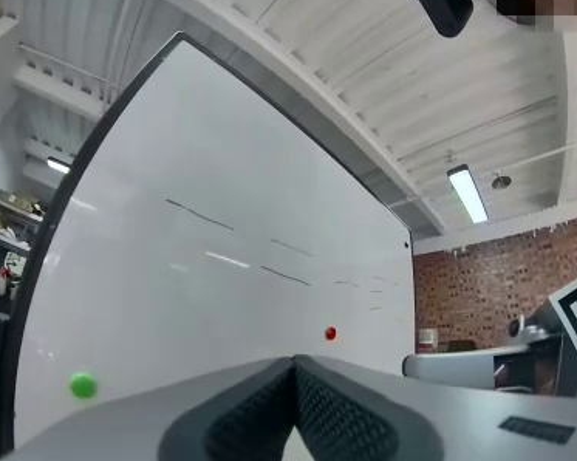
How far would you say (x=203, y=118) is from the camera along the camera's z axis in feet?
1.384

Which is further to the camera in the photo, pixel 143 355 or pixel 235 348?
pixel 235 348

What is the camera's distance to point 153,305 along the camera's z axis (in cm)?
29.6

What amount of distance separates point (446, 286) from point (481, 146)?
2.171 m

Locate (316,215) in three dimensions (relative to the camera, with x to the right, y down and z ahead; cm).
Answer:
(7.2, -3.9, 60.1)

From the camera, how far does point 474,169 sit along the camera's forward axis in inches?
92.23

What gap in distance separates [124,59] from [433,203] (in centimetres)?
409.6

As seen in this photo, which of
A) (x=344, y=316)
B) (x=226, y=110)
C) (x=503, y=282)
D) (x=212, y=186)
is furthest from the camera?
(x=503, y=282)

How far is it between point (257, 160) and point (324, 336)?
1.423ft

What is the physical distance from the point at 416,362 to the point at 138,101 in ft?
1.699

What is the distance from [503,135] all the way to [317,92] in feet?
6.611

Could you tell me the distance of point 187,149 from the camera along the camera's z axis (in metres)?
0.386

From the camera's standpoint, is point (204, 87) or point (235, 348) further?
point (204, 87)

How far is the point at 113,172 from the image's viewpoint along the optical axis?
0.293m

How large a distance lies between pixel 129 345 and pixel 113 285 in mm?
83

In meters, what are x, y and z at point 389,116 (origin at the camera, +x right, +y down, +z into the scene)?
(0.948, -1.089, 1.985)

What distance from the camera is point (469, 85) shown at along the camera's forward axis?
149.2 cm

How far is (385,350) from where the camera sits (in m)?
0.718

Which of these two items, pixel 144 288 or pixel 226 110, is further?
pixel 226 110

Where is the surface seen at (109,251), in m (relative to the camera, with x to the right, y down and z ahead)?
(-0.241, 0.027, 0.270)

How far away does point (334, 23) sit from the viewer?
1.306 meters

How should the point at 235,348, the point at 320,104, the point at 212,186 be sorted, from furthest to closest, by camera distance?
the point at 320,104, the point at 212,186, the point at 235,348

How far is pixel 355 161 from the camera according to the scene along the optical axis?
2611mm
